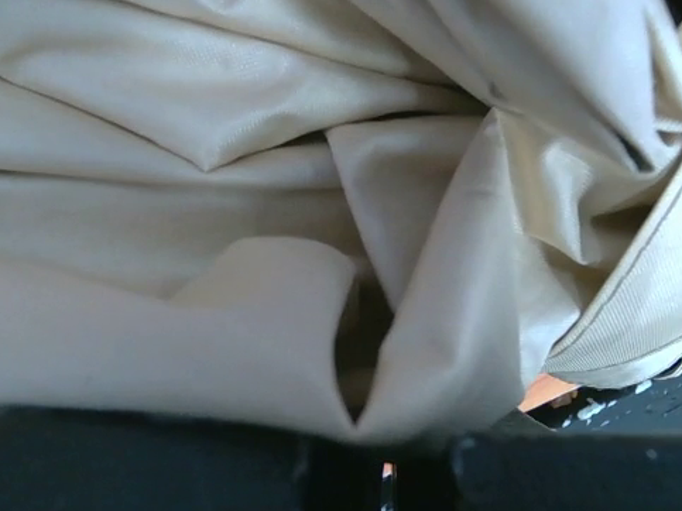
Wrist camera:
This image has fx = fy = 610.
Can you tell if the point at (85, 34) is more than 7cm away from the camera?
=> Yes
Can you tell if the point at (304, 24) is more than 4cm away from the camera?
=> Yes
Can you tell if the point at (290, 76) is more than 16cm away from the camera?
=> No
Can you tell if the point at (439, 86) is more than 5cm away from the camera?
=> Yes
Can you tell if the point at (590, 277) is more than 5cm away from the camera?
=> Yes
